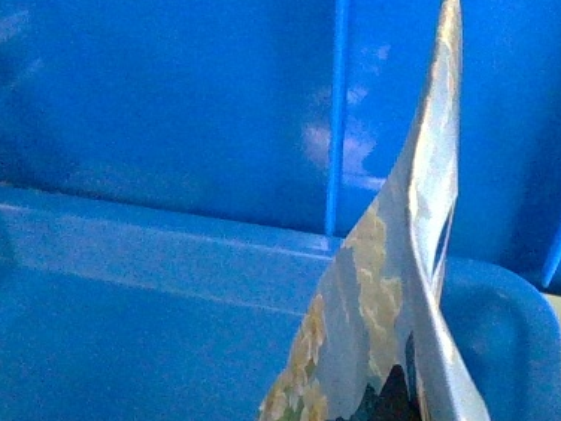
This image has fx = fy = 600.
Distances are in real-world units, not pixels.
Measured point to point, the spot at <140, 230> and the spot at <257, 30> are 10.8 centimetres apart.
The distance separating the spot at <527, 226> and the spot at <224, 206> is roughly 13.3 centimetres.
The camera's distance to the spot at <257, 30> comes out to 21.4 centimetres.
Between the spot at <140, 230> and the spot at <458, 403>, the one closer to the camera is the spot at <458, 403>.
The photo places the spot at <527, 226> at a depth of 23.7 centimetres.
